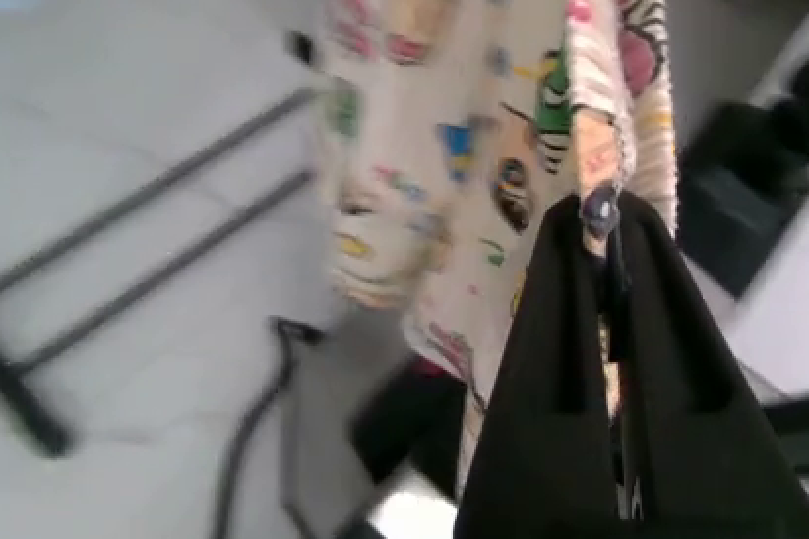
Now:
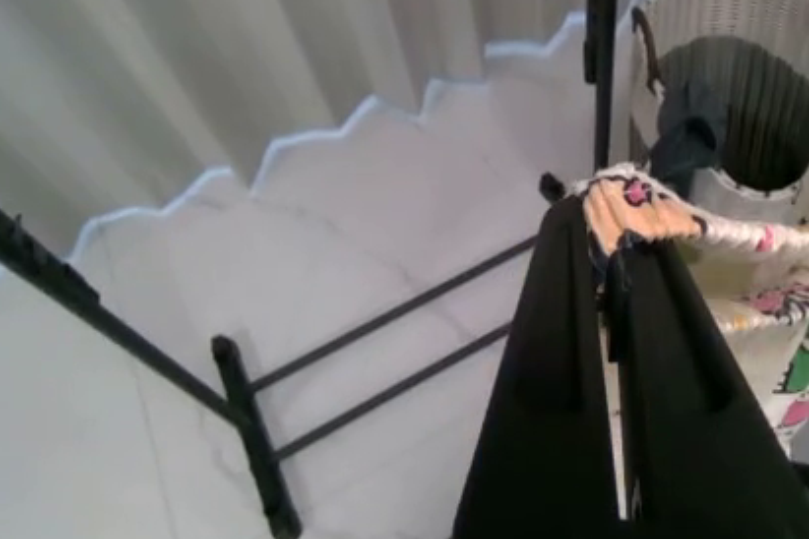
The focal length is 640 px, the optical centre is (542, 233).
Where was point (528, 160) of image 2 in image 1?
[267, 17]
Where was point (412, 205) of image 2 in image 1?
[138, 78]
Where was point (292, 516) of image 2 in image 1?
[56, 428]
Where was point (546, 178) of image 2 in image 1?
[294, 38]
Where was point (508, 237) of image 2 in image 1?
[265, 100]
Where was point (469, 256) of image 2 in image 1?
[220, 126]
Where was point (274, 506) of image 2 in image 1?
[33, 422]
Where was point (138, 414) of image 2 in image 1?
out of view
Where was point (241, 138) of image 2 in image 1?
out of view
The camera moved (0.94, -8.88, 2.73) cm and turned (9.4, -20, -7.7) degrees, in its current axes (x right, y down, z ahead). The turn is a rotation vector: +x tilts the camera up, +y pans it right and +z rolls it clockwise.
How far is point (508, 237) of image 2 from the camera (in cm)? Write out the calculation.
Same point in image 1: (265, 100)
Lens distortion: small
Without the rotation = (265, 100) rotated by (-9.4, 20, 7.7) degrees = (518, 195)
Disparity in y = 195 - 237 = -42 px
Pixels from centre = 195 - 233 = -38 px
Depth = (focal length * move down - pixels from centre * move ahead) / disparity = (640 * (-8.88) - (-38) * 2.73) / (-42) = (-5683.2 - (-103.74)) / (-42) = -5579.46 / (-42) = 132.8 cm
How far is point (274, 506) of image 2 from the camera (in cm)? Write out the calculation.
Same point in image 1: (33, 422)
Lens distortion: too large to triangulate
Depth by eye: about 100.1 cm
